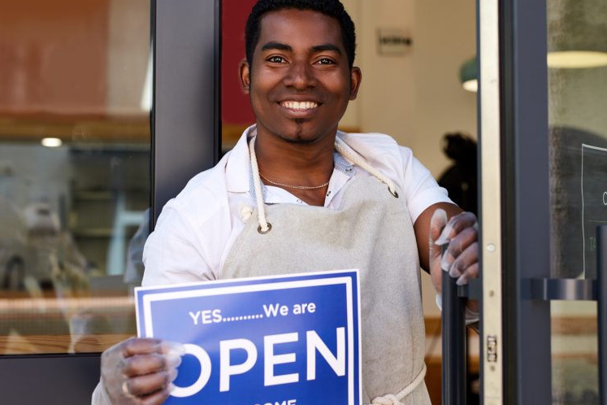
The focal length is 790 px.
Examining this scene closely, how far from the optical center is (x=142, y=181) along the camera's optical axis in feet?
5.12

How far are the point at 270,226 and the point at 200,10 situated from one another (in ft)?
1.39

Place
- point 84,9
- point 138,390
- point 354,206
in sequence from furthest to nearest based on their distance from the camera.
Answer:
1. point 84,9
2. point 354,206
3. point 138,390

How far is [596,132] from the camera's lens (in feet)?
3.82

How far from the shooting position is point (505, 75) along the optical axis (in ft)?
3.11

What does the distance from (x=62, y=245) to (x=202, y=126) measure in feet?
12.9

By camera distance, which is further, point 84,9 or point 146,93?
point 84,9

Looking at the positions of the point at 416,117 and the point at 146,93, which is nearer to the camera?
the point at 146,93

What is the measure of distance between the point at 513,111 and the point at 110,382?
0.63 meters

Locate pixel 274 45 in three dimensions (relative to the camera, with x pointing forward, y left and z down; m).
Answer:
(1.28, 0.05, -0.25)

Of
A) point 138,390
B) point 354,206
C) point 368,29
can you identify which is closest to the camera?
point 138,390

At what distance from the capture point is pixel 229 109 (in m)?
4.79

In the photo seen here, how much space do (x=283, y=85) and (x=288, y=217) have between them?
21cm

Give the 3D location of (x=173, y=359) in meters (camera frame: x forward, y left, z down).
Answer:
(1.06, 0.17, 0.21)

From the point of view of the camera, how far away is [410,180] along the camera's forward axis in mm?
1358

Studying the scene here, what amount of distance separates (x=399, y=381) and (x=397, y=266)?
18cm

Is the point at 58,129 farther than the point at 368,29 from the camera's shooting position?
No

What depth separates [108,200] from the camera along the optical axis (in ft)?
16.1

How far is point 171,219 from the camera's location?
1214 millimetres

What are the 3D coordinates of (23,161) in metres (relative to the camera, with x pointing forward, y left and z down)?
(5.00, 1.74, -0.26)

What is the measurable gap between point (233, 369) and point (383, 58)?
4773 millimetres

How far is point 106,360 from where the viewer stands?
3.58ft

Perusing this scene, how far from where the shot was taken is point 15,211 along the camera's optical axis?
16.1 ft
